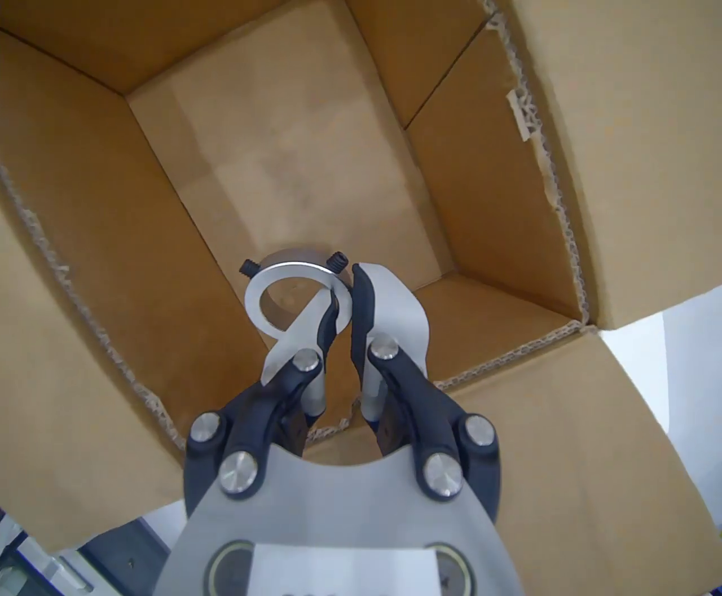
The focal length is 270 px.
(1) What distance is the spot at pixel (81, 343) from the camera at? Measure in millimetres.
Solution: The spot at pixel (81, 343) is at a depth of 123 millimetres.
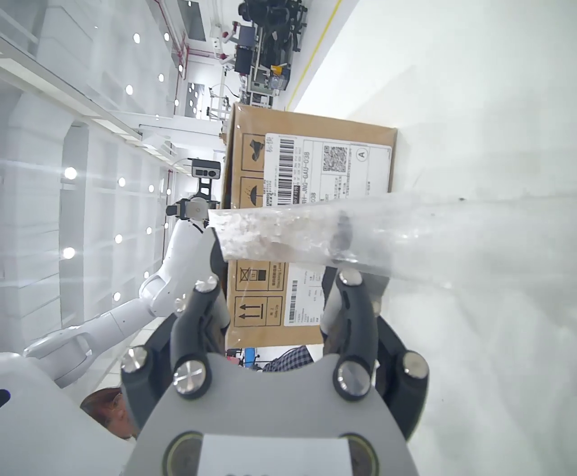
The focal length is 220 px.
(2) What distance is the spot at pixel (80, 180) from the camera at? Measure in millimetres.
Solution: The spot at pixel (80, 180) is at a depth of 3370 millimetres.
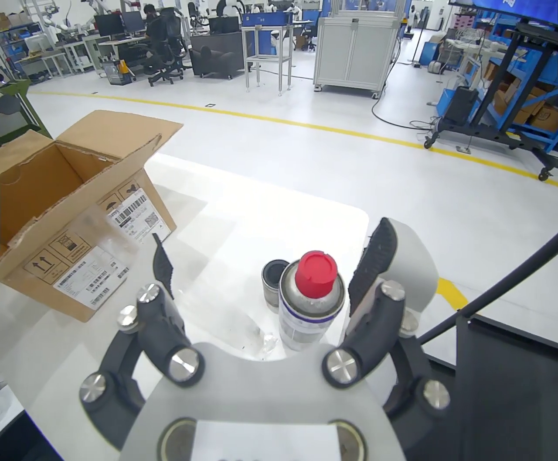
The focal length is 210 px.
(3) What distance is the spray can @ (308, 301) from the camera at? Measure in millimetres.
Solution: The spray can @ (308, 301) is at a depth of 180 millimetres.
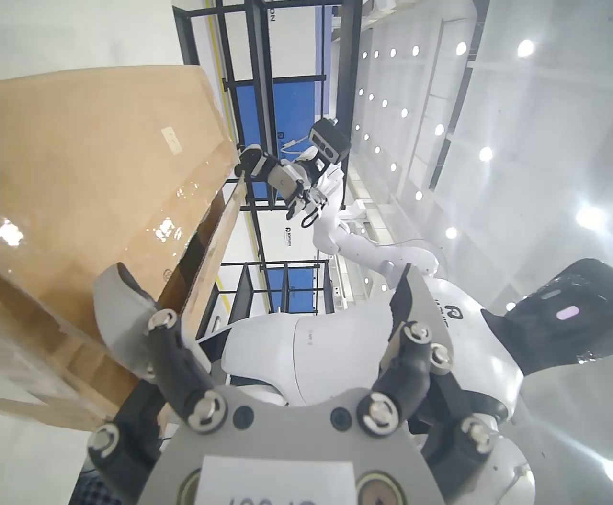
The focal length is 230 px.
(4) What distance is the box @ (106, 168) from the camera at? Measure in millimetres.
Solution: The box @ (106, 168) is at a depth of 120 millimetres.
